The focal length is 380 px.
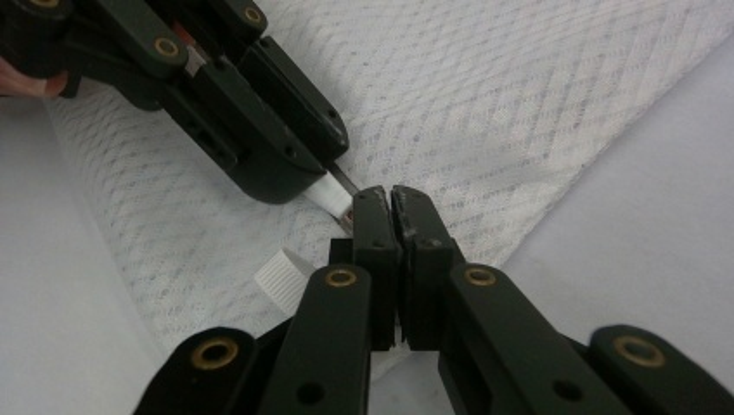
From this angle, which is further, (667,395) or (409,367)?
(409,367)

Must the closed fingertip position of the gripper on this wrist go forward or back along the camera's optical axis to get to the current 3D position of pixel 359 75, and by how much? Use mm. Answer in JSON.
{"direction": "forward", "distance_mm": 27}

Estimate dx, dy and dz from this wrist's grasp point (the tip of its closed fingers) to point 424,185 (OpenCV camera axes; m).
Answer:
(0.009, -0.015, 0.001)

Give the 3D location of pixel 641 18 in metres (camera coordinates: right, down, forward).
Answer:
(0.092, -0.063, 0.124)

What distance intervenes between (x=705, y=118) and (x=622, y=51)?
0.03 m

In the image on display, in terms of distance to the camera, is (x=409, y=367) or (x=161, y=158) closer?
(x=409, y=367)

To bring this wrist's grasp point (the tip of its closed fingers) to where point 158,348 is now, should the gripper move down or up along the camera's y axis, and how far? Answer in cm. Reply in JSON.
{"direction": "down", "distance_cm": 3.3}

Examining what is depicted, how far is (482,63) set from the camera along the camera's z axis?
5.12 inches

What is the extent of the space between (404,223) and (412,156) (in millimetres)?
43

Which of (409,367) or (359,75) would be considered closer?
(409,367)

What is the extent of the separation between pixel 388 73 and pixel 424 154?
0.04 metres

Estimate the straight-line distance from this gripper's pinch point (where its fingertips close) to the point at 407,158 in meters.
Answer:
0.03

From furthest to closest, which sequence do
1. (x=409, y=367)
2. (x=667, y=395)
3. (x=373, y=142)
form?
(x=373, y=142), (x=409, y=367), (x=667, y=395)

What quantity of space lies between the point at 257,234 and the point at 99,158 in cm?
7.9

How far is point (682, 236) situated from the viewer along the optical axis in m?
0.09

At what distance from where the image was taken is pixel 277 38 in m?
0.16

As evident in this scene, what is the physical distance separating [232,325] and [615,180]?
0.11 meters

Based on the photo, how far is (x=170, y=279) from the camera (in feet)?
0.38

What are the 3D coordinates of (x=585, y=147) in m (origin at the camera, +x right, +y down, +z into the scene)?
(0.064, -0.018, 0.108)

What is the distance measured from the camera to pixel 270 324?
95 mm

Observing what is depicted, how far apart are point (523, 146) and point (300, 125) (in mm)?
68

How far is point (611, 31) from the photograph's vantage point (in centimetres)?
12.5

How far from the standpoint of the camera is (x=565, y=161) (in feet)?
0.35

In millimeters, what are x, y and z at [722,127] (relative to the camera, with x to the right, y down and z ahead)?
(100, -23, 105)

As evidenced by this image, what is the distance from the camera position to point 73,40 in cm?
8.0

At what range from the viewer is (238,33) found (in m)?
0.12

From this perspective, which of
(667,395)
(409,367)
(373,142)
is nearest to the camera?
(667,395)
